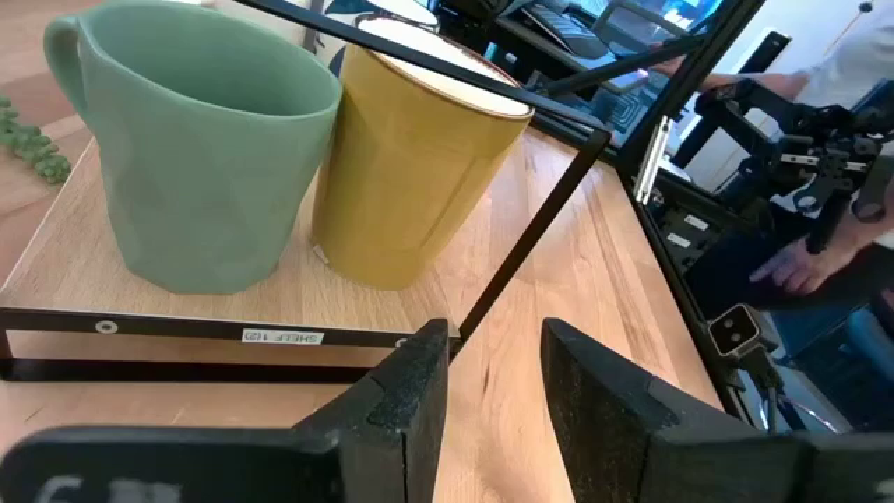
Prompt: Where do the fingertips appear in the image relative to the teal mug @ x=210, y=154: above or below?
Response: In the image, the fingertips are below the teal mug @ x=210, y=154.

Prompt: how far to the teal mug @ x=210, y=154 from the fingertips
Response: That's about 5 in.

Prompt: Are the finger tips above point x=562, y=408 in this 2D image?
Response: Yes.

